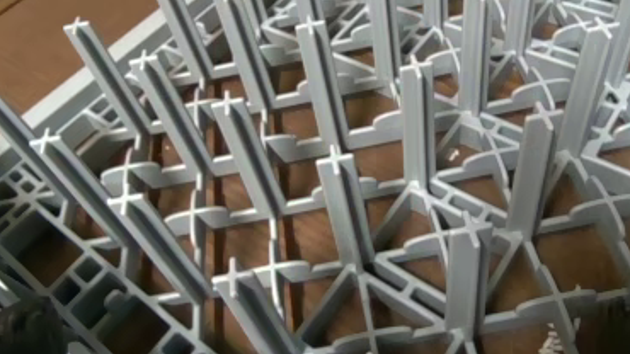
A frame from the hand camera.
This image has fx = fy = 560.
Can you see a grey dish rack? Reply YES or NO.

YES

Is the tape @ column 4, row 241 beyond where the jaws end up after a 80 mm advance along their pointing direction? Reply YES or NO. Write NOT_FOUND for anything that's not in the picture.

NOT_FOUND

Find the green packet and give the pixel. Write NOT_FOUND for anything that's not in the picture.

NOT_FOUND

